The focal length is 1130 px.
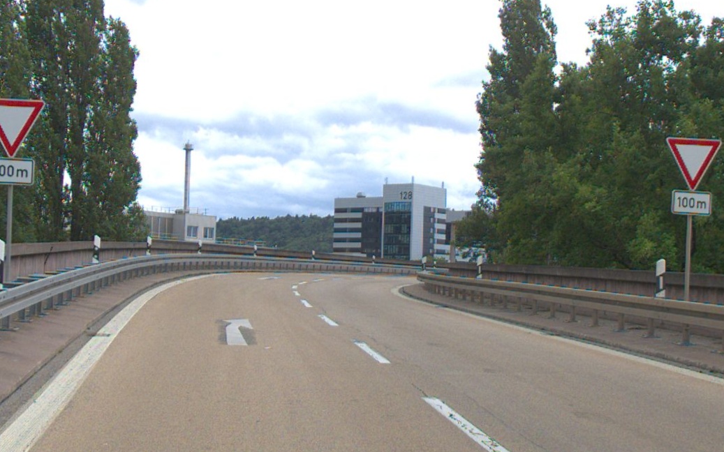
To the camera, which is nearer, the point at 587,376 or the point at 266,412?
the point at 266,412

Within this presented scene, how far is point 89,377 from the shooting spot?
11.4m

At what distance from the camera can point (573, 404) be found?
1056 cm

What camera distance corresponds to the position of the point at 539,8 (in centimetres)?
5592

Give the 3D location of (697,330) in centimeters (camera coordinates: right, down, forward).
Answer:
(560, 166, 1915)

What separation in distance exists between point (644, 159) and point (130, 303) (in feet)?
40.5

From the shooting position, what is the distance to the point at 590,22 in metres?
32.2

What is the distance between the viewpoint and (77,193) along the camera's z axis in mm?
59325

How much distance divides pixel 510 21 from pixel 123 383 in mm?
48649

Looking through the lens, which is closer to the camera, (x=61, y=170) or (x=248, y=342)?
(x=248, y=342)

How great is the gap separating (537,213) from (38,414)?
2576 centimetres

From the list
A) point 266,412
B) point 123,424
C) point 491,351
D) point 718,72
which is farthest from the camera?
point 718,72

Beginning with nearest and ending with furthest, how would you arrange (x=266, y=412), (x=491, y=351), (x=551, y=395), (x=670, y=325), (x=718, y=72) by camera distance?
1. (x=266, y=412)
2. (x=551, y=395)
3. (x=491, y=351)
4. (x=670, y=325)
5. (x=718, y=72)

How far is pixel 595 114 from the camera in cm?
3000

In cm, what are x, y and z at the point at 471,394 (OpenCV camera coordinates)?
(107, 157, 1106)

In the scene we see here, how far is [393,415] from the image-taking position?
379 inches

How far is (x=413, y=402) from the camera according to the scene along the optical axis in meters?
10.4

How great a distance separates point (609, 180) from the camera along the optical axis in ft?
96.6

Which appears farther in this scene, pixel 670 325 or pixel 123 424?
pixel 670 325

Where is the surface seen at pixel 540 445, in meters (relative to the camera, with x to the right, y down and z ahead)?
(1.33, 1.56, 8.46)

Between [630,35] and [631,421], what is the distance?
2319 cm

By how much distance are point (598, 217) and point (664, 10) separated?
6255 mm

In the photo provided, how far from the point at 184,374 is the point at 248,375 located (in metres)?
0.68
